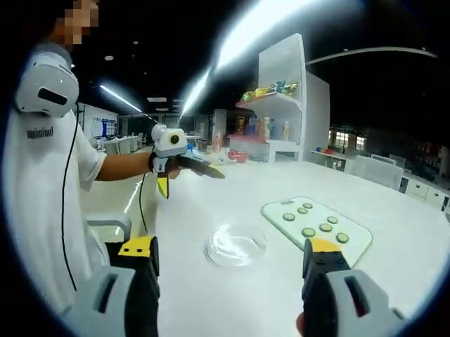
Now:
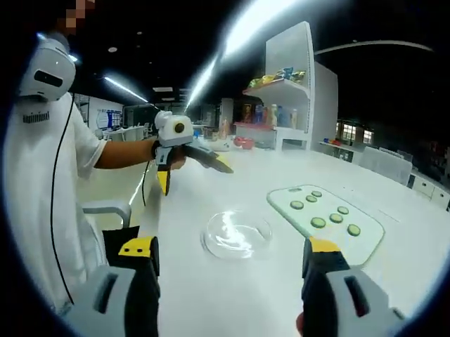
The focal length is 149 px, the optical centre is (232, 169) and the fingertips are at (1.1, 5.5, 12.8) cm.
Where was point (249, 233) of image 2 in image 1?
[246, 244]
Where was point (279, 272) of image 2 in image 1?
[274, 277]
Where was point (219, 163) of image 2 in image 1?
[212, 171]
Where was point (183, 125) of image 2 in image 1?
[178, 136]
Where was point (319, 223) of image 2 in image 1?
[309, 233]
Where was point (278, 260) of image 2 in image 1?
[273, 267]
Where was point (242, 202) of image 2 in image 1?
[237, 215]
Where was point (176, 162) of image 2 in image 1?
[172, 172]
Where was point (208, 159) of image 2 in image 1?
[201, 167]
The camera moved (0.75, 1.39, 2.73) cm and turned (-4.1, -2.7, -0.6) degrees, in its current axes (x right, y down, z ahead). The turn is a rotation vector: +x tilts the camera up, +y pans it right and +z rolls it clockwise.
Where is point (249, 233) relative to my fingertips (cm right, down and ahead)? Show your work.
In image 1: (246, 244)
Lens distortion: small
Without the rotation = (246, 244) rotated by (4.1, 2.7, 0.6) degrees = (252, 232)
Shift in x = 252 - 249 = 3 px, too small to triangulate
Estimated depth ≈ 22.9 cm
Right of the camera ≈ 2.8 cm
Down from the camera ≈ 10.7 cm
Offset = (right, down, depth) - fingertips = (2.8, 10.7, 22.9) - (1.1, 5.5, 12.8) = (1.7, 5.2, 10.1) cm
Between the fingers? no
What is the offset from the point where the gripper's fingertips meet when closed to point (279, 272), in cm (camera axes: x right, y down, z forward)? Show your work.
In image 1: (274, 277)
Lens distortion: too large to triangulate
Estimated depth ≈ 15.2 cm
Right of the camera ≈ 6.1 cm
Down from the camera ≈ 13.4 cm
Offset = (right, down, depth) - fingertips = (6.1, 13.4, 15.2) - (1.1, 5.5, 12.8) = (5.0, 7.9, 2.4) cm
Between the fingers? no
